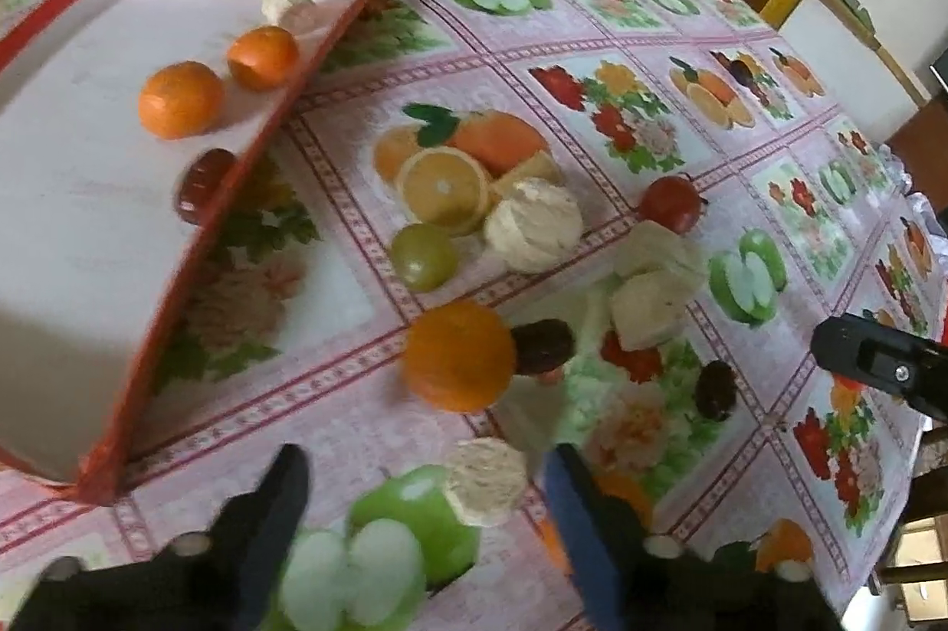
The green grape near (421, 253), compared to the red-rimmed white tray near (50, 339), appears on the right side in the image.
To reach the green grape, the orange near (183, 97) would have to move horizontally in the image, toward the right.
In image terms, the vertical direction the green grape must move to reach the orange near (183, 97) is up.
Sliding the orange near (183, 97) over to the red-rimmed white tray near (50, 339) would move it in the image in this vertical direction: down.
